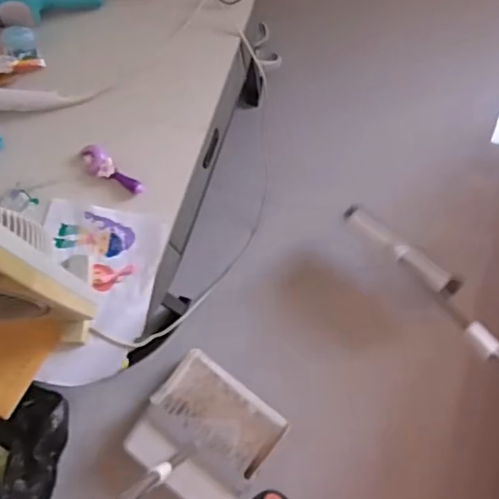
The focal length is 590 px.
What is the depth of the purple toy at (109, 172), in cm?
100.5
